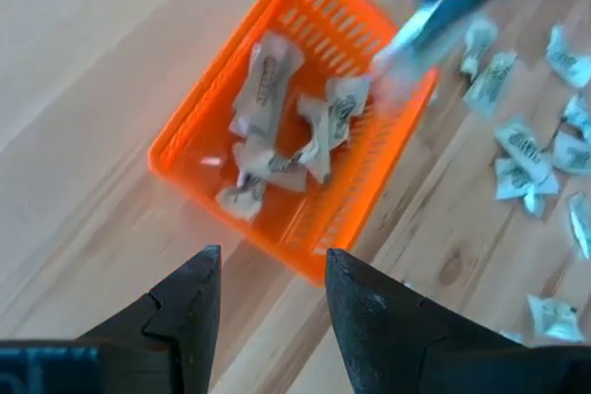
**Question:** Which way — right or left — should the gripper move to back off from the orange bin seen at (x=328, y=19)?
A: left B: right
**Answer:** A

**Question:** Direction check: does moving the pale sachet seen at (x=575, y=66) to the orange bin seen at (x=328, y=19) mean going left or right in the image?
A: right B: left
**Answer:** B

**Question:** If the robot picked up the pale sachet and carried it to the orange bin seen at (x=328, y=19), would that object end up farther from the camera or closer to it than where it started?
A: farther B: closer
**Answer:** B

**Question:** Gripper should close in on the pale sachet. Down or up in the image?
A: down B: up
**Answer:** B

